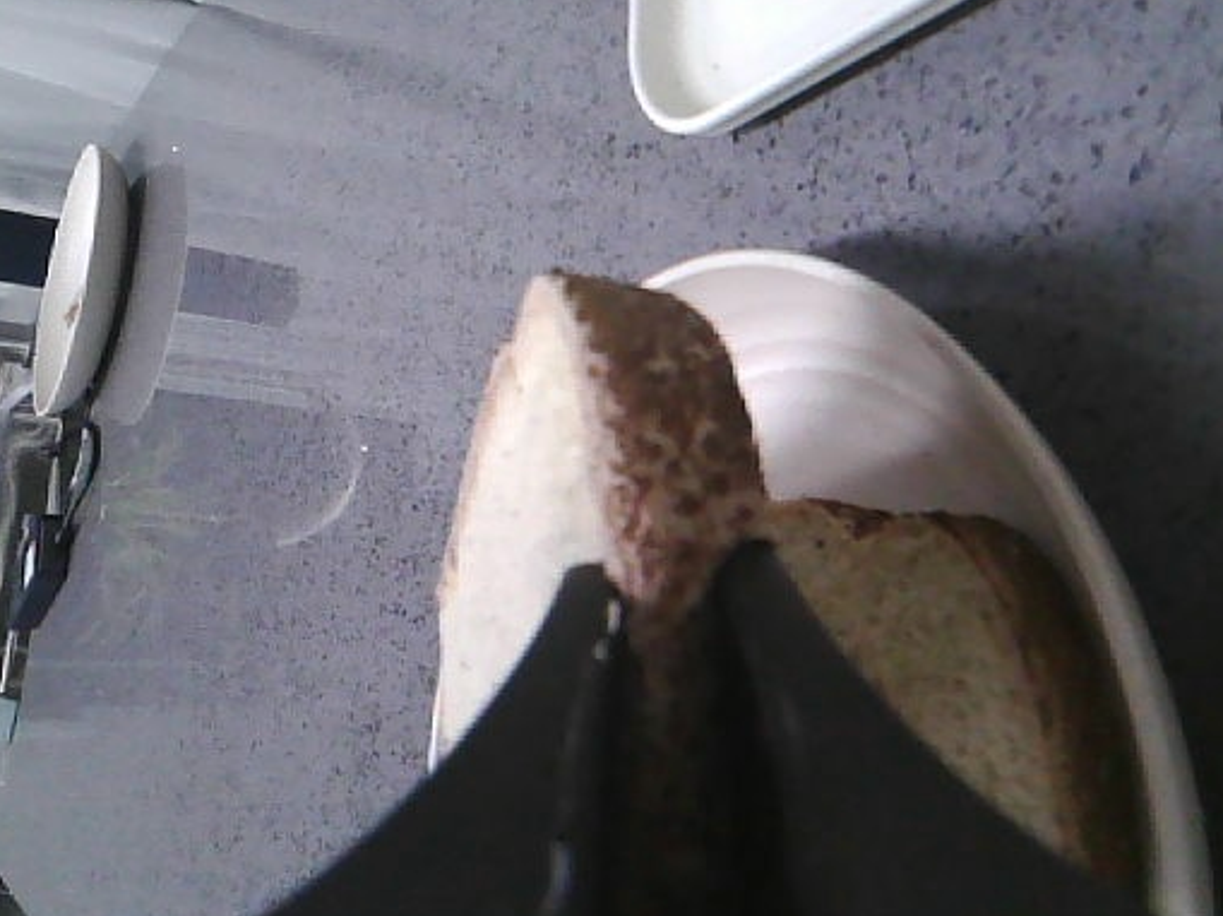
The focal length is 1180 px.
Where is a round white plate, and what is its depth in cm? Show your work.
Location: (94, 272)
Endpoints: (55, 413), (110, 154)
Apparent size = √((110 − 55)² + (413 − 154)²) = 265 px
Actual size ≈ 19.8 cm
Depth = focal length × actual size / apparent size = 1180 × 19.8 / 265 = 88.2 cm
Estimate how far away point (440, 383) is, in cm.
37.8
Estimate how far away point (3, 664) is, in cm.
101.4
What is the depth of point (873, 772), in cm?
7.6
